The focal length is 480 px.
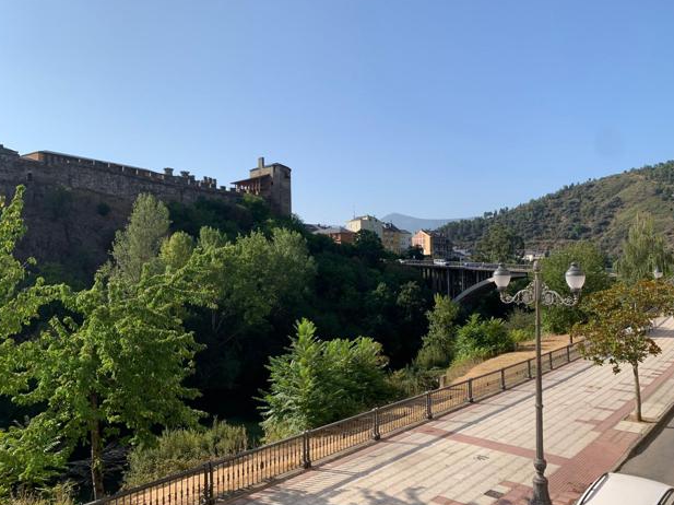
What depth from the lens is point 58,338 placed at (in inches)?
382

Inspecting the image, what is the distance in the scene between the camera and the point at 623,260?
39.1 meters

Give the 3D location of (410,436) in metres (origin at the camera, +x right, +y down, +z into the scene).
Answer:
(2.10, 5.29, 13.65)

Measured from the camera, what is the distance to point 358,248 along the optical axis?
7235 centimetres

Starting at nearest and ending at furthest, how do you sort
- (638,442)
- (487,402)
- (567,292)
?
(638,442) → (487,402) → (567,292)

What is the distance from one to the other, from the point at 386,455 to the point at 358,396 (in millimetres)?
7243

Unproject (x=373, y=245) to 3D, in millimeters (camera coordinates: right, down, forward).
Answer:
(5546, -1077, 73214)

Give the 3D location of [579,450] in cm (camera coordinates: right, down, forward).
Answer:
(643, 526, 1256)

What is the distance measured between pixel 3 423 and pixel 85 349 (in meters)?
23.7

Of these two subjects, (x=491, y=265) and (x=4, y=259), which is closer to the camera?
(x=4, y=259)

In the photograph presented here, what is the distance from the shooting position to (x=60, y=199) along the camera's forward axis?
48.3 meters

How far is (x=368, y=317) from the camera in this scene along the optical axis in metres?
53.8

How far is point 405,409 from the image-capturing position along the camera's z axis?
1533cm

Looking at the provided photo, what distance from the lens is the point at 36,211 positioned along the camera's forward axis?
46758mm

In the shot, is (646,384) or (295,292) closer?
(646,384)

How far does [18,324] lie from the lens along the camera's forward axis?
832cm

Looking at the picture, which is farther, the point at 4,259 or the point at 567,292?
the point at 567,292

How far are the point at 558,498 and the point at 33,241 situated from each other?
4811cm

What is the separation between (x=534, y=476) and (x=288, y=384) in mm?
9718

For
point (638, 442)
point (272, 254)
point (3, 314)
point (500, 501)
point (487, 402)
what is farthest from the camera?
point (272, 254)

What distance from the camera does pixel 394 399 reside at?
68.3 ft

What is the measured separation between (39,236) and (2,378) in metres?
43.7

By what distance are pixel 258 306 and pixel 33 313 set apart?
31.6 m
